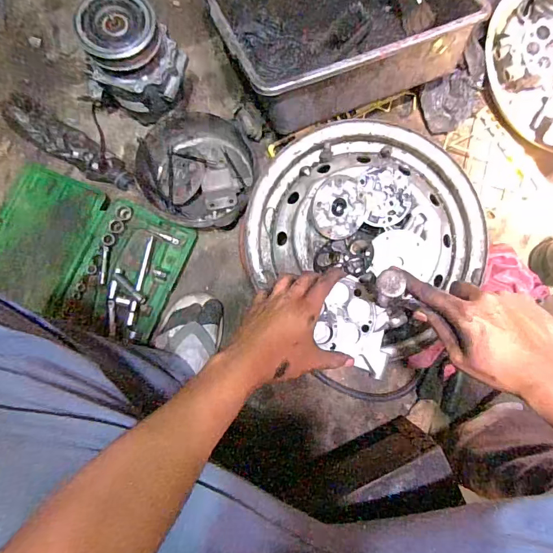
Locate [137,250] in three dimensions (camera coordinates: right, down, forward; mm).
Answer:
(-227, -44, 716)

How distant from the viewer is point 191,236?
72.9 centimetres

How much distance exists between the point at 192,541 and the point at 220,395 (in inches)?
4.63

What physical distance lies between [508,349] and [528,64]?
1.974ft

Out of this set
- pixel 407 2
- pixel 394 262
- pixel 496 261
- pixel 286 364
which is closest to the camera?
pixel 286 364

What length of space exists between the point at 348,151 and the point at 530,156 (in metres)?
0.357

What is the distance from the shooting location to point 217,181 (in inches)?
27.76

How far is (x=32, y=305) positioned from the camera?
0.701 meters

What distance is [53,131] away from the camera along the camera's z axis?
0.739 metres

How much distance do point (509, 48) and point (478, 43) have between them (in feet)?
0.191

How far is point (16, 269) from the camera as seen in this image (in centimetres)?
72.6

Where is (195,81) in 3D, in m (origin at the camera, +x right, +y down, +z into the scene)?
(-0.148, -0.368, 0.785)

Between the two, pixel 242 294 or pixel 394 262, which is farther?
pixel 242 294

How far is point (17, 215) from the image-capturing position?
74.6cm

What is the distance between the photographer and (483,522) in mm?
375

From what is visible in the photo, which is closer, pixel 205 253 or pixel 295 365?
pixel 295 365

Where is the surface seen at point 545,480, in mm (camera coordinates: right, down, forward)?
(317, 241, 457)

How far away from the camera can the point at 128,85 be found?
65.4 centimetres

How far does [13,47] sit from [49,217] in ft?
1.103

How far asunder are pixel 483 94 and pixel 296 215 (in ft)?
1.484

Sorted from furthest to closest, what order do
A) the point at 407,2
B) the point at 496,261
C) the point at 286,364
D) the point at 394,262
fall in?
1. the point at 407,2
2. the point at 496,261
3. the point at 394,262
4. the point at 286,364

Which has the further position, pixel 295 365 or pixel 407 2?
pixel 407 2

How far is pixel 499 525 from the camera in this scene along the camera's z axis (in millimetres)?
367
